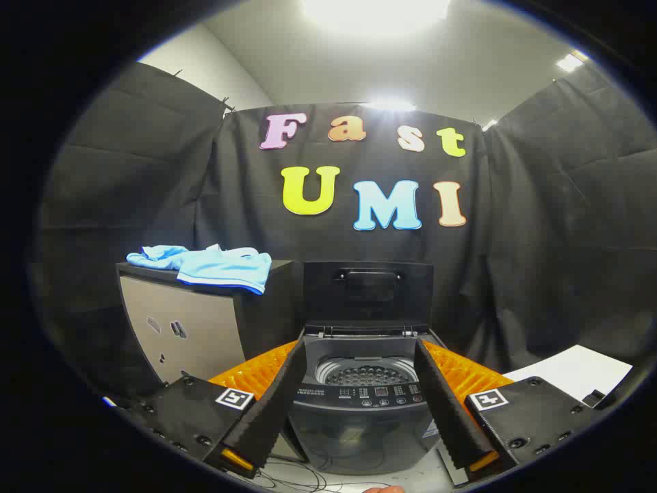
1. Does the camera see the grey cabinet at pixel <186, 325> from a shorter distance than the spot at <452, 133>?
Yes.
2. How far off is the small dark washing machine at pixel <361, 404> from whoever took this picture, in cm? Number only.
31.3
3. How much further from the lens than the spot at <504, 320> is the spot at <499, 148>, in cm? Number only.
12.8
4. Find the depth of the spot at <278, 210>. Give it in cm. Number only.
115.4
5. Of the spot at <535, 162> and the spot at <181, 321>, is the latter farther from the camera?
No.
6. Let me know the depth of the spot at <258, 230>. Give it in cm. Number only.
114.2
